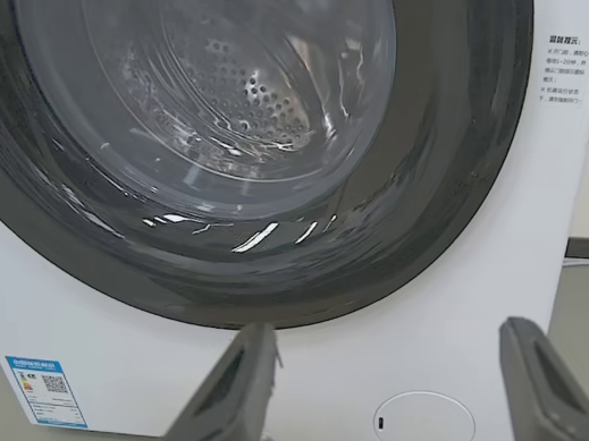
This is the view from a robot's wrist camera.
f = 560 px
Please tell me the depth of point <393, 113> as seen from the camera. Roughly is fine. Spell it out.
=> four hundred twenty millimetres
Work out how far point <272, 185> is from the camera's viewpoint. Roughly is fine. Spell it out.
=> four hundred ninety-nine millimetres
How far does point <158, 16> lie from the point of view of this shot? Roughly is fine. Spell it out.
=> four hundred seventy-six millimetres
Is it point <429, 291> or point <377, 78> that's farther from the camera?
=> point <429, 291>
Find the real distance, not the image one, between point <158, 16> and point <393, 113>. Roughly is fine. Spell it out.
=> two hundred eight millimetres
